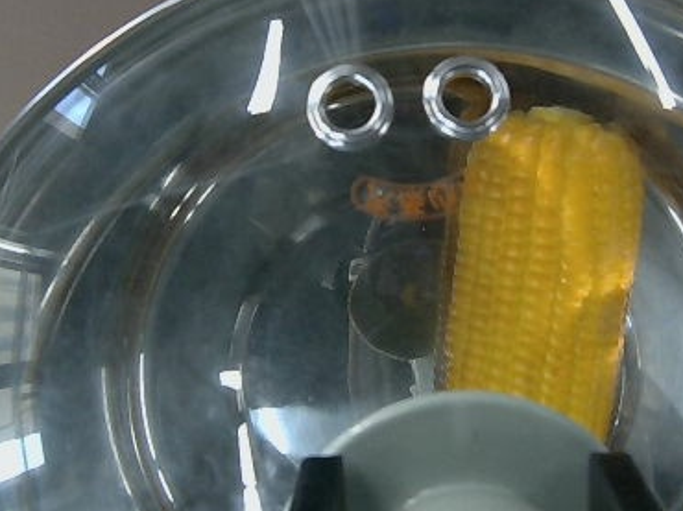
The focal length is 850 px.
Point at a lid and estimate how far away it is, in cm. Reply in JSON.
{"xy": [185, 277], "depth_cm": 25.1}
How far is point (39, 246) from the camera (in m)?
0.195
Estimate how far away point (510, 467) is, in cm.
15.0
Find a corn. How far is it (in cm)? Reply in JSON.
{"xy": [551, 209], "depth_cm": 22.3}
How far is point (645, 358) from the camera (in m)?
0.291
